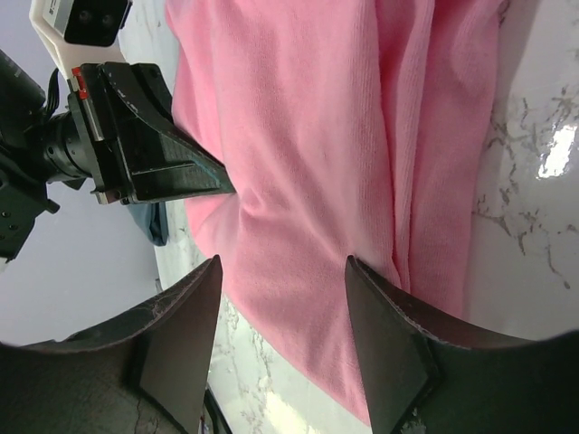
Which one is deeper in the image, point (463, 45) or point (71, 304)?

Point (71, 304).

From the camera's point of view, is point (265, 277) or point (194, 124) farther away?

Point (194, 124).

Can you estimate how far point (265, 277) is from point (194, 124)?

123 mm.

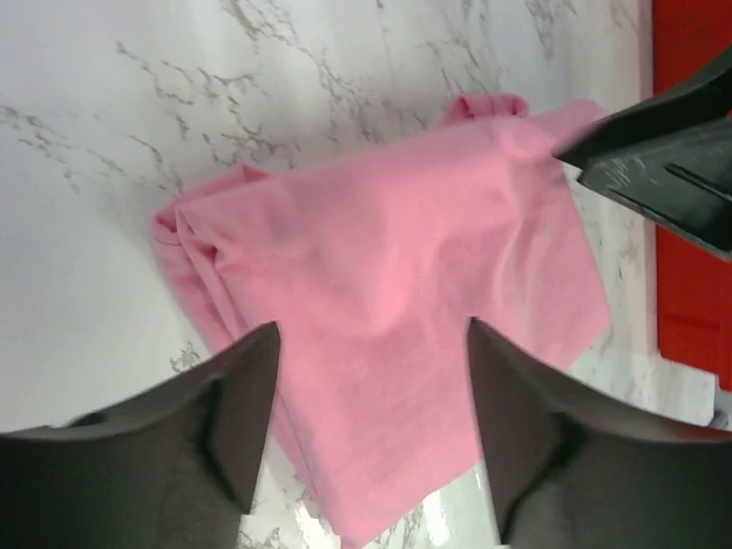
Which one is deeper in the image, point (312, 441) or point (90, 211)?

Point (312, 441).

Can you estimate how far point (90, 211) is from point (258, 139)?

76 mm.

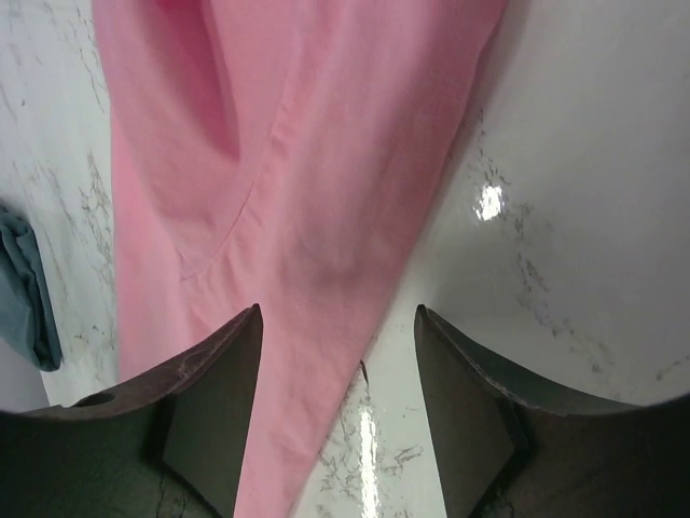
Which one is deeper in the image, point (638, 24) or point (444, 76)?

Point (444, 76).

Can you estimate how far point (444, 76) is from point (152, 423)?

114 mm.

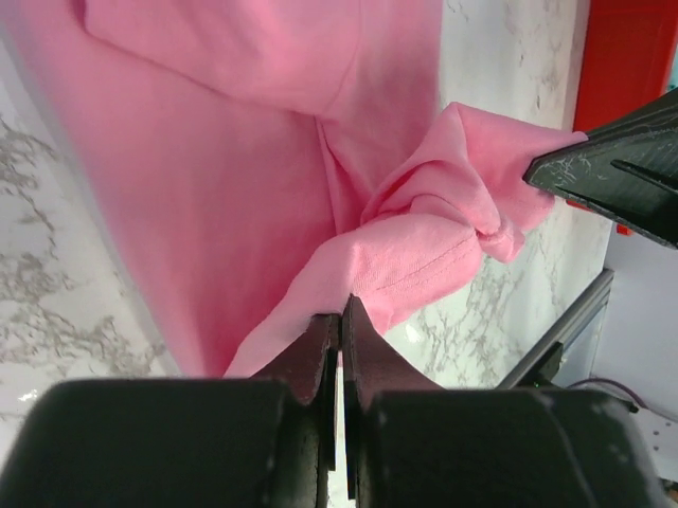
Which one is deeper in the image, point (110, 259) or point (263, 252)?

Point (263, 252).

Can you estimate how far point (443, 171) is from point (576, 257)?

509 mm.

